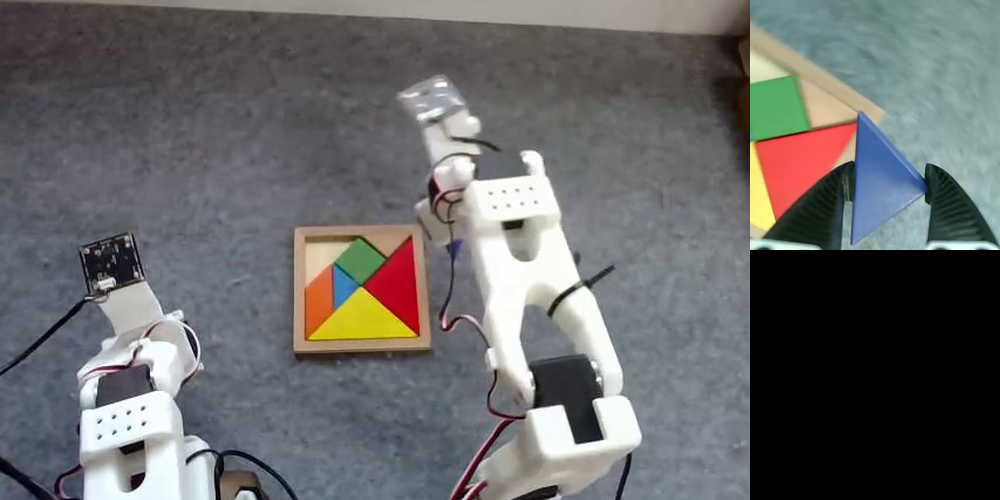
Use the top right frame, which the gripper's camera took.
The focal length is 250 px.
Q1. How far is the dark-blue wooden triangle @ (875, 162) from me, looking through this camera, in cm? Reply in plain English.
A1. I'd say 11.8 centimeters.

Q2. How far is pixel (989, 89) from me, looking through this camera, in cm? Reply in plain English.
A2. I'd say 17.6 centimeters.

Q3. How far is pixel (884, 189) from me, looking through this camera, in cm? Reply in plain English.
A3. I'd say 11.7 centimeters.

